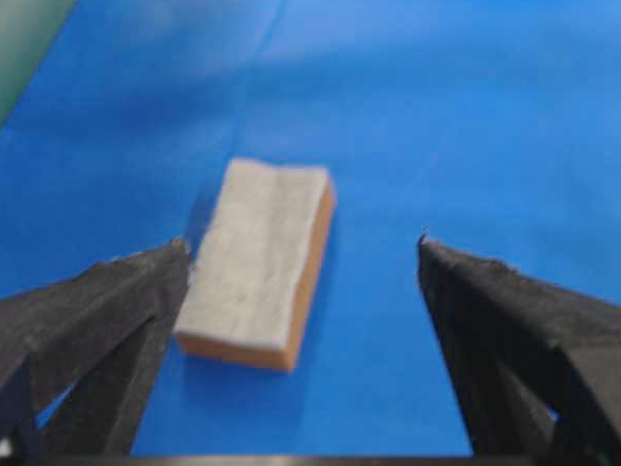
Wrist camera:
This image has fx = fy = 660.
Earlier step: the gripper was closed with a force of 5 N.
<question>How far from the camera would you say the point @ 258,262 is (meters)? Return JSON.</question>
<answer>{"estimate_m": 0.310}</answer>
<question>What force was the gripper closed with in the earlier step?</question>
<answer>5 N</answer>
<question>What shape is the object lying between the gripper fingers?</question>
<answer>It is a rectangular block.</answer>
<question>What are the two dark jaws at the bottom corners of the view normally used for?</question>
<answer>Gripping and holding objects</answer>
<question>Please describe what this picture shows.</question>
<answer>A blurry view past two dark gripper fingers shows a block with a greyish-beige top and orange-brown sides on a blue surface, with something pale green in the top left corner.</answer>
